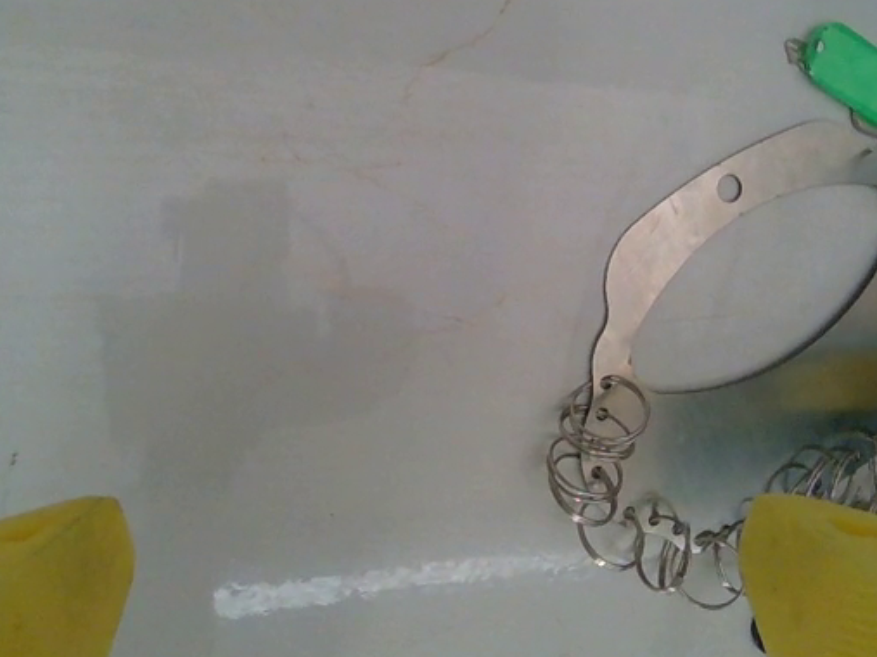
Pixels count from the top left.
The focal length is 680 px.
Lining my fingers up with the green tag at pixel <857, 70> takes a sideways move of 141 millimeters right.
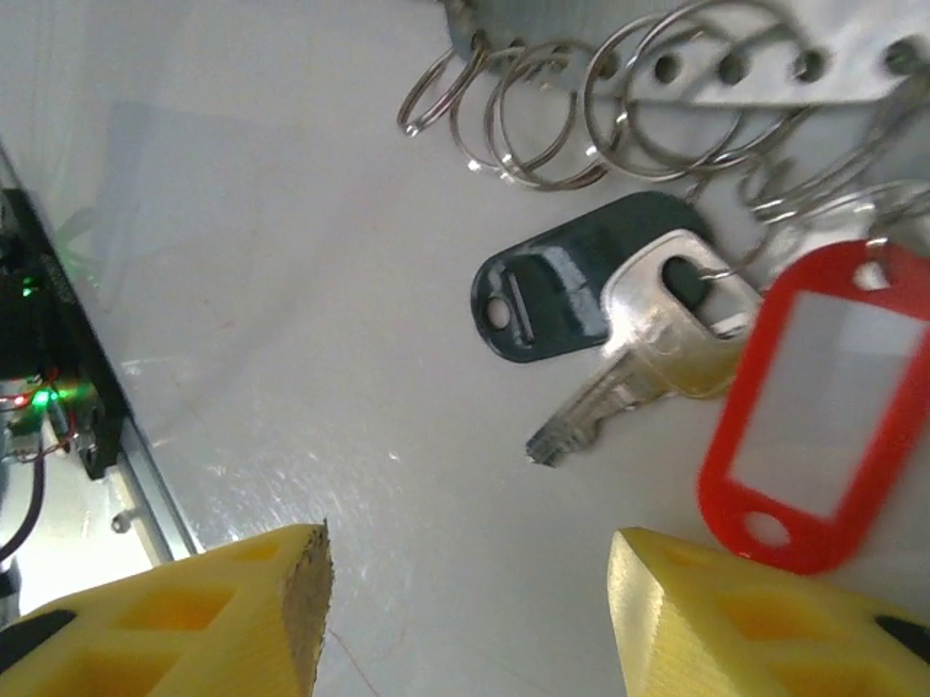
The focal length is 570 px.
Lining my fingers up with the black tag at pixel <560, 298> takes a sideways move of 16 millimeters right.
